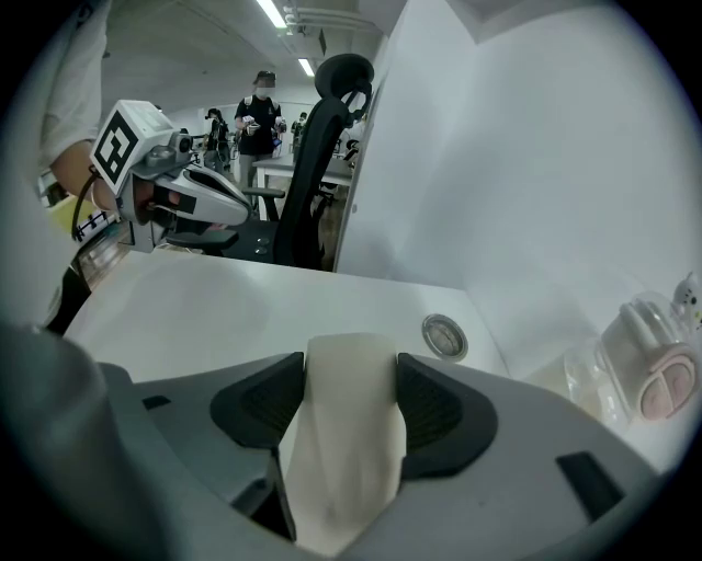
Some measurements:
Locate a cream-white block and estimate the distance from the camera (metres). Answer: <348, 422>, 0.069 m
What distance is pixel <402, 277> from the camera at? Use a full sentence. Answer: The camera is separated from pixel <402, 277> by 0.532 m.
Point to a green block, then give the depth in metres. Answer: I don't see any green block in this image.
